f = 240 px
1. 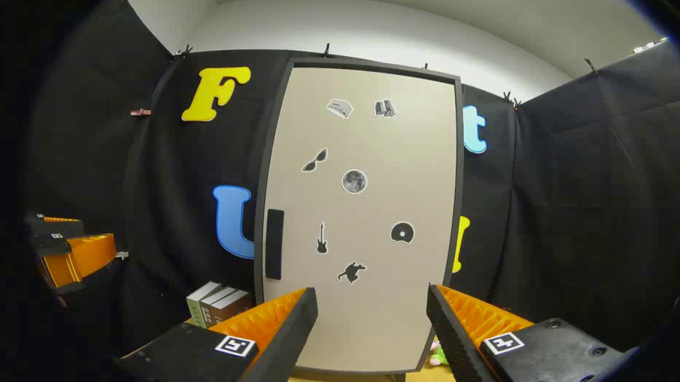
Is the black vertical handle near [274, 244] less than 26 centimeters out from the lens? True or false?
false
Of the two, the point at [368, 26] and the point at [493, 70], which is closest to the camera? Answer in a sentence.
Of the point at [368, 26] and the point at [493, 70], nearest the camera position is the point at [368, 26].
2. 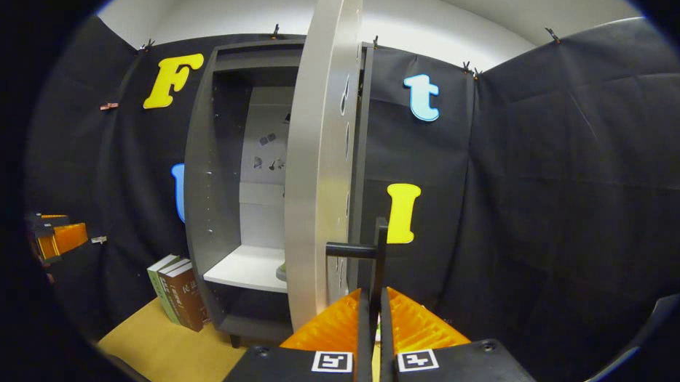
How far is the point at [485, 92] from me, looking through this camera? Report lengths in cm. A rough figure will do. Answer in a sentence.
The distance between the lens and the point at [485, 92] is 103 centimeters.
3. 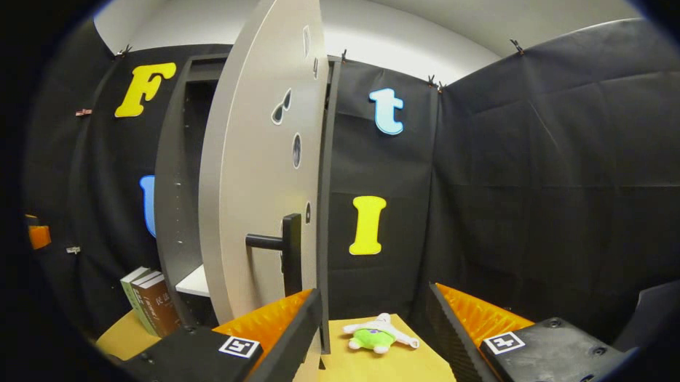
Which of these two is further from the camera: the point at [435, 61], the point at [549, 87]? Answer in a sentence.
Of the point at [435, 61] and the point at [549, 87], the one farther from the camera is the point at [435, 61].
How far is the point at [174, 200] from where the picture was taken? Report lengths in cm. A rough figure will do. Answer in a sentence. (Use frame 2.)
Relative to the camera, the point at [174, 200] sits at a depth of 87 centimeters.
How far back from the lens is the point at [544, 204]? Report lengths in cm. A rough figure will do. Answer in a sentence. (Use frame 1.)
The point at [544, 204] sits 82 centimeters from the camera.
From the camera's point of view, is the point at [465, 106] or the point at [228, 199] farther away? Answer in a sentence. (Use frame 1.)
Between the point at [228, 199] and the point at [465, 106], the one lying at greater depth is the point at [465, 106].
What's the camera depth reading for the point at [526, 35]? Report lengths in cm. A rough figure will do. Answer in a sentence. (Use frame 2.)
The distance from the camera to the point at [526, 35] is 137 centimeters.
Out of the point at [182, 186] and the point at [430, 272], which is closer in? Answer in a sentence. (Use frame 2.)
Of the point at [182, 186] and the point at [430, 272], nearest the camera position is the point at [182, 186].
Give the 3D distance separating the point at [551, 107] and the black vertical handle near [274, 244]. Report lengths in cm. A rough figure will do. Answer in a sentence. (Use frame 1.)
Going straight from the point at [551, 107] to the black vertical handle near [274, 244] covers 141 centimeters.
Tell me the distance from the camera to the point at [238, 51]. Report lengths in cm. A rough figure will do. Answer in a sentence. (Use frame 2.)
The camera is separated from the point at [238, 51] by 44 centimeters.
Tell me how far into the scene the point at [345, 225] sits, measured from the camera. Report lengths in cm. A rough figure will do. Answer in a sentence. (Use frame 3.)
The z-distance from the camera to the point at [345, 225] is 112 centimeters.
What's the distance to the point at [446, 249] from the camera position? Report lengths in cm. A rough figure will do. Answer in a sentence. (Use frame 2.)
In camera coordinates, the point at [446, 249] has a depth of 121 centimeters.
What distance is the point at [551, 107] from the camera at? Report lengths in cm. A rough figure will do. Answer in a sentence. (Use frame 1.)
The distance from the camera to the point at [551, 107] comes out to 78 centimeters.
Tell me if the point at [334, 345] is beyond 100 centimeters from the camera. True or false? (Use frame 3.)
false
